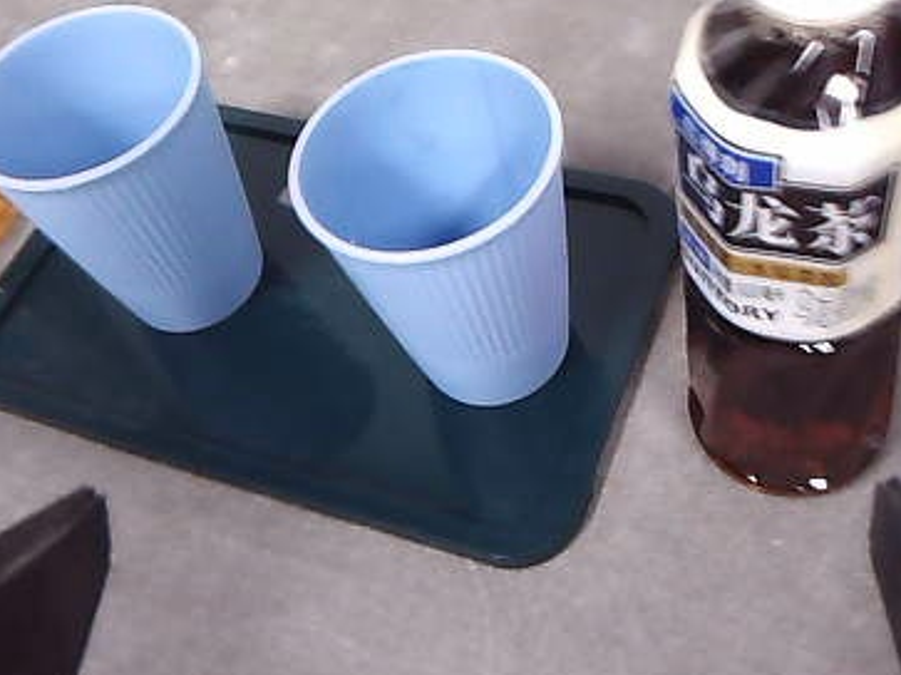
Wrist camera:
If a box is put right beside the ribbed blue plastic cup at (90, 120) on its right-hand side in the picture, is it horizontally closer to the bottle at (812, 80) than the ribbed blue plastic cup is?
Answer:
yes
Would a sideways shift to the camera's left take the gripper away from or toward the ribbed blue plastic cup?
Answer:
toward
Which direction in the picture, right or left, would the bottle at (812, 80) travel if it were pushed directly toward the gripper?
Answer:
left
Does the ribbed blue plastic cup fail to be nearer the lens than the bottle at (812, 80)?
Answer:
yes
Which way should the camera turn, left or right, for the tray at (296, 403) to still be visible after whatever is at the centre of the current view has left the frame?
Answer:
left
